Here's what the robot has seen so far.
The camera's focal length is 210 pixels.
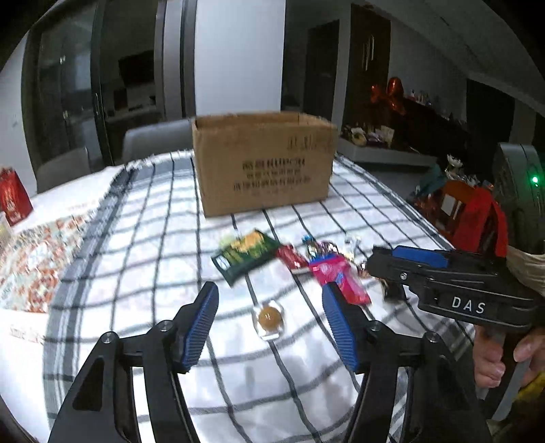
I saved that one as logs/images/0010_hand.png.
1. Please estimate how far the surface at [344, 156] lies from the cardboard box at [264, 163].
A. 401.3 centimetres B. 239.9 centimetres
B
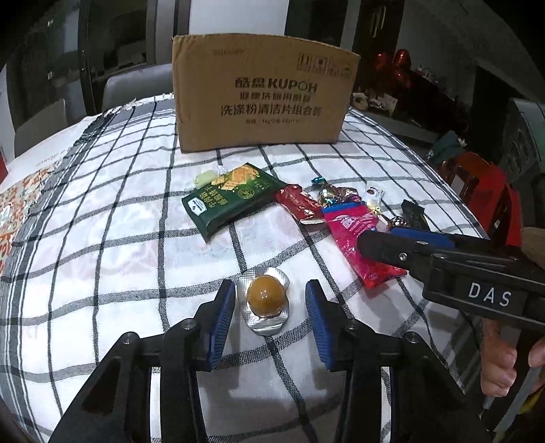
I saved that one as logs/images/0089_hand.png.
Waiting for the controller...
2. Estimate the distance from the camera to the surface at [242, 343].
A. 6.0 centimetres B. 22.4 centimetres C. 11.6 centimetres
C
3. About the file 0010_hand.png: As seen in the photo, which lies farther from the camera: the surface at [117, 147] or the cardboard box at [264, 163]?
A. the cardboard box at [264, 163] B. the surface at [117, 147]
B
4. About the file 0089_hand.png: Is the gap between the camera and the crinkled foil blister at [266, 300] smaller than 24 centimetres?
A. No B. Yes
B
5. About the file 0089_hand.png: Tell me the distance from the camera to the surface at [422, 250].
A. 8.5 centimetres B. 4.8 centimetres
A
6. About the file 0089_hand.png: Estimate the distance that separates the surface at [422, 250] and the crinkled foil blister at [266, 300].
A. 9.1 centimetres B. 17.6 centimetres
A
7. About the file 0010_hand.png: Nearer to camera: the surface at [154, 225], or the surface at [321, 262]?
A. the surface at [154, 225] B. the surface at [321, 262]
B
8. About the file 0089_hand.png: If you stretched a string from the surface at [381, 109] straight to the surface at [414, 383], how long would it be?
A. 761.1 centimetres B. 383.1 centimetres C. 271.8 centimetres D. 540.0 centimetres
C
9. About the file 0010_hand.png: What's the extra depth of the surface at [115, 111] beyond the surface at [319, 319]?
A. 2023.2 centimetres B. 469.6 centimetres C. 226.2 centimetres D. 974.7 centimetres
C
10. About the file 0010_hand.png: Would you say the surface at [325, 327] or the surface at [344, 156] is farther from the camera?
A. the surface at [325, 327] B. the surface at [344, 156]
B
